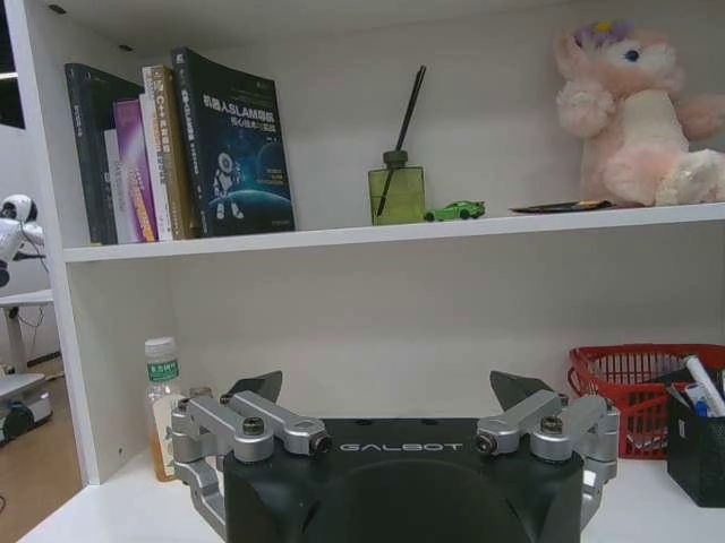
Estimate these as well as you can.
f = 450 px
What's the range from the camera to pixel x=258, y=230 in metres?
Approximately 0.694 meters
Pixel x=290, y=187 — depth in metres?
Approximately 0.779 meters
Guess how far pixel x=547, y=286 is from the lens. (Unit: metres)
Approximately 0.744 meters
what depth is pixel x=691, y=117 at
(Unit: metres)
Approximately 0.594 meters
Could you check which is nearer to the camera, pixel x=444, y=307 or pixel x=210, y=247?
Pixel x=210, y=247
